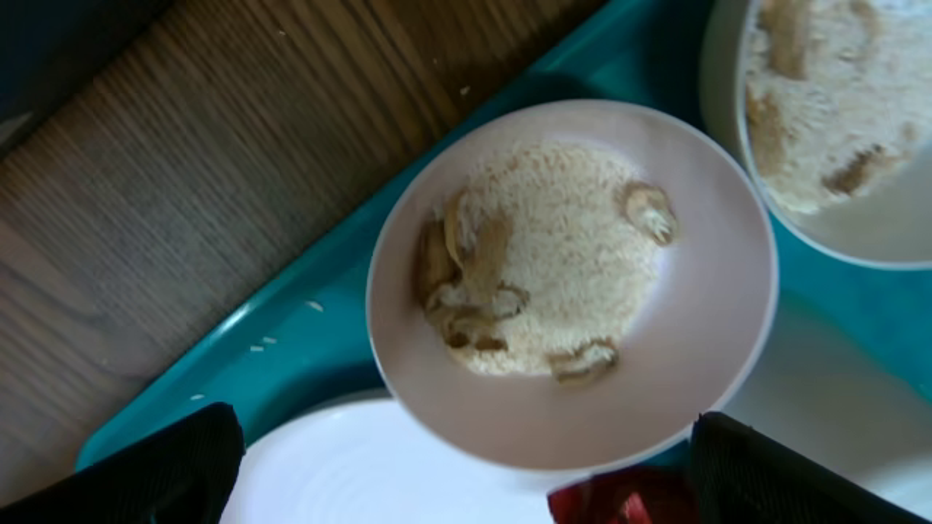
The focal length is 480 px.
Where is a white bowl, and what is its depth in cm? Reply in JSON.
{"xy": [532, 424], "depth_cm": 17.2}
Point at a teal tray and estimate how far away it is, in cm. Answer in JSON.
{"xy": [283, 357], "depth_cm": 19.5}
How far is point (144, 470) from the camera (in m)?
0.068
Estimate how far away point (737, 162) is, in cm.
13.0
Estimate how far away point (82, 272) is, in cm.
18.1
